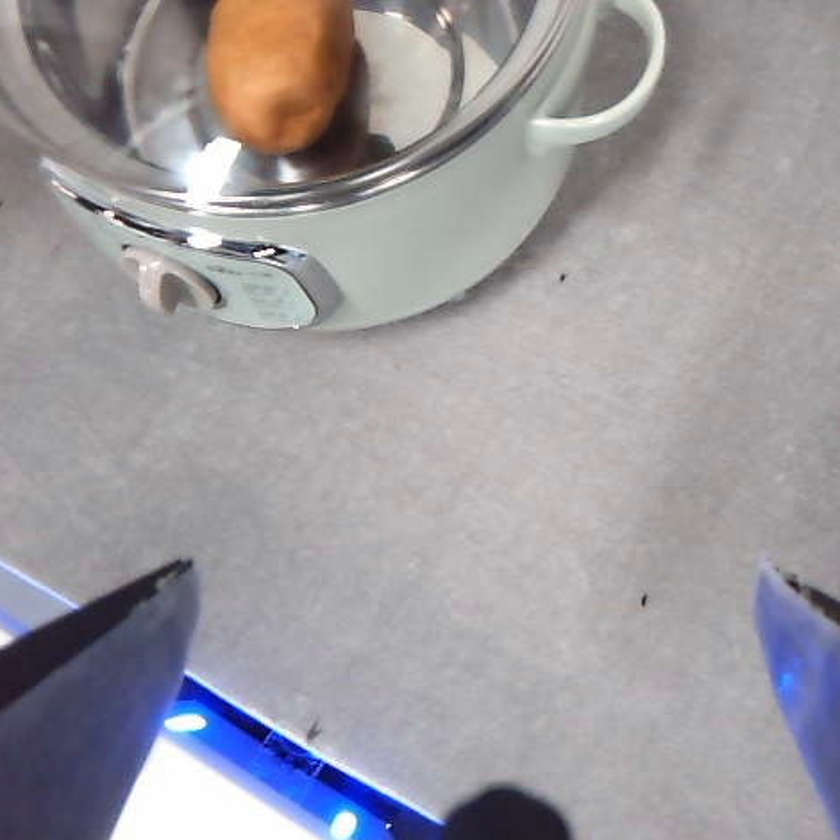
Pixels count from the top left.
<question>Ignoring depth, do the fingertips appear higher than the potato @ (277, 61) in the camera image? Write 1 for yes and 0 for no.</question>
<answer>0</answer>
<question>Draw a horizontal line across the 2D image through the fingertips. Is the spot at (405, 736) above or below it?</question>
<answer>below</answer>
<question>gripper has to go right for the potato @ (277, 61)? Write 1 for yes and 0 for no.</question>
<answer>0</answer>
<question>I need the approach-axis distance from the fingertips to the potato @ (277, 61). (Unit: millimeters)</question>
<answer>251</answer>
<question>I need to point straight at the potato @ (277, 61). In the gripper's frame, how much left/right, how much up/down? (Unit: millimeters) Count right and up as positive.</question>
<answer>-86, 91</answer>
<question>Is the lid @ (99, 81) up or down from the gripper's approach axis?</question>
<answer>up</answer>
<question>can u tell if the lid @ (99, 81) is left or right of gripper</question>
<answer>left</answer>
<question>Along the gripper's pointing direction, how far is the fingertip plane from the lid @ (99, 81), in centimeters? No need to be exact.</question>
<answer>29</answer>
